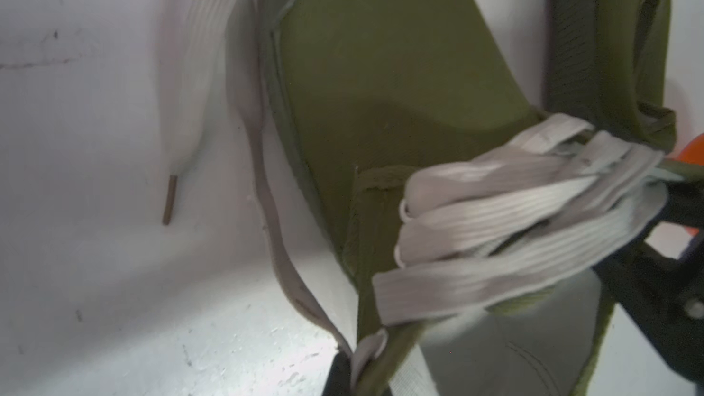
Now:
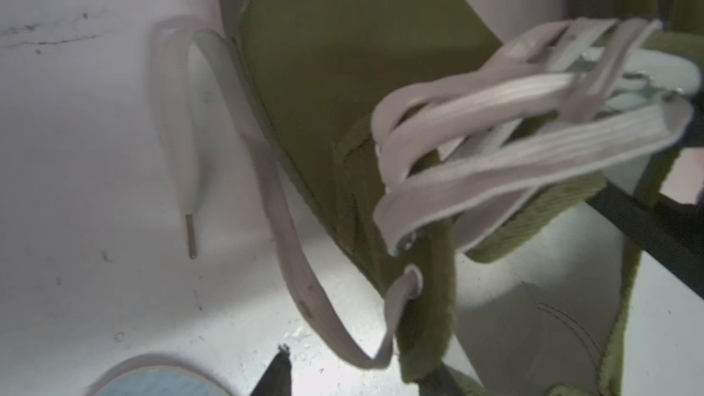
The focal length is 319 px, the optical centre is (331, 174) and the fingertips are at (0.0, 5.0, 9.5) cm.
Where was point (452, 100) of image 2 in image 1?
[489, 199]
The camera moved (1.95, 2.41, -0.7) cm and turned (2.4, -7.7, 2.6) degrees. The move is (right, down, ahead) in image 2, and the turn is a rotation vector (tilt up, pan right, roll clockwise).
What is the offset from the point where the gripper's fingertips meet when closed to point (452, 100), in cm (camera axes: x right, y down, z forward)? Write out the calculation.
Match in image 1: (489, 199)
Lens distortion: small
With the camera's turn undone = (489, 199) rotated by (-2.4, 7.7, -2.6) degrees = (549, 206)
Disparity in y = 206 - 100 = 106 px
Pixels from centre = 206 - 174 = 32 px
Depth = (focal length * move down - pixels from centre * move ahead) / disparity = (319 * 2.41 - 32 * (-0.7)) / 106 = (768.79 - (-22.4)) / 106 = 791.19 / 106 = 7.5 cm
Right of the camera = (x - centre x) * depth / focal length = (452 - 331) * 7.5 / 319 = 2.8 cm
Down from the camera = (y - centre y) * depth / focal length = (100 - 174) * 7.5 / 319 = -1.7 cm
Offset = (right, down, depth) - fingertips = (2.8, -1.7, 7.5) - (0.0, 5.0, 9.5) = (2.8, -6.7, -2.0) cm
Is that point where the fingertips would close? no
